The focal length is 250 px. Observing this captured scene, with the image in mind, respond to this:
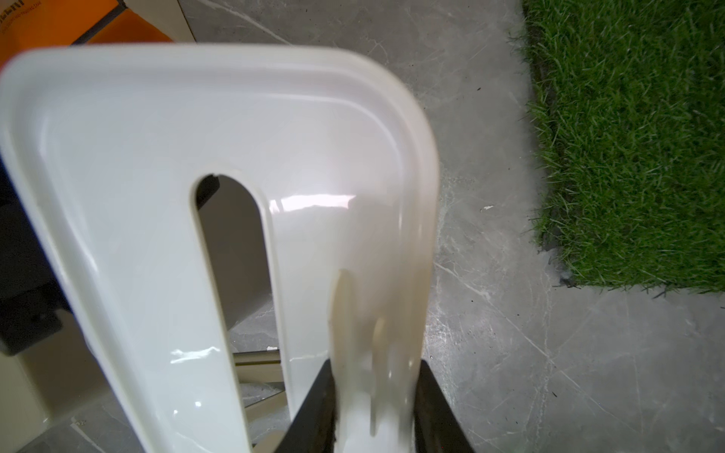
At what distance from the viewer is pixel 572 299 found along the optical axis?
229 millimetres

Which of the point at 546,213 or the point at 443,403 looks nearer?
the point at 443,403

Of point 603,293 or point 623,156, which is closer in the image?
point 623,156

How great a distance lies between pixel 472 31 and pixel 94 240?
0.29 m

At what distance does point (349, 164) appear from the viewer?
7.1 centimetres

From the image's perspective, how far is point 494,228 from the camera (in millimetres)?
236

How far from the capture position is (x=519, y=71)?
0.23m

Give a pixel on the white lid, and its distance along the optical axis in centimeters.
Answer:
[136,136], 7.3 centimeters

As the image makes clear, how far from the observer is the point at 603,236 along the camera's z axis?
20.3cm

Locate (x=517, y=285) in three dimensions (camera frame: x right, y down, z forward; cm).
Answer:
(13.6, 5.0, 23.6)

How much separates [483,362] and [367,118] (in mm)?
254

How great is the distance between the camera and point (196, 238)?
0.276 feet

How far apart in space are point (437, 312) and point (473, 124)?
0.553ft

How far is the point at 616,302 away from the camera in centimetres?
22.4

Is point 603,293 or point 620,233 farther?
point 603,293

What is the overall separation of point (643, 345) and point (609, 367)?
0.03 m

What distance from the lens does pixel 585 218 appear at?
7.87 inches

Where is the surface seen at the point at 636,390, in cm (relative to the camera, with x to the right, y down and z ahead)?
(23.6, 13.6, 22.5)
